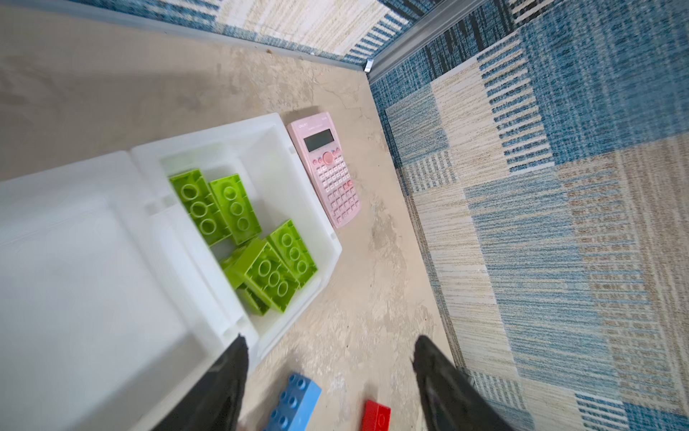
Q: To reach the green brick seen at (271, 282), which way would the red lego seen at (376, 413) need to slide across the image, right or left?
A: left
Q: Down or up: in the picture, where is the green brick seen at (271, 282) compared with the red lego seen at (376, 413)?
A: up
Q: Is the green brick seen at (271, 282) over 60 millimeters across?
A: No.
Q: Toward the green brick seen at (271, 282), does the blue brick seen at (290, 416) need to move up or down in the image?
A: up
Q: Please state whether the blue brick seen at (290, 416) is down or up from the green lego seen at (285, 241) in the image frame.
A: down
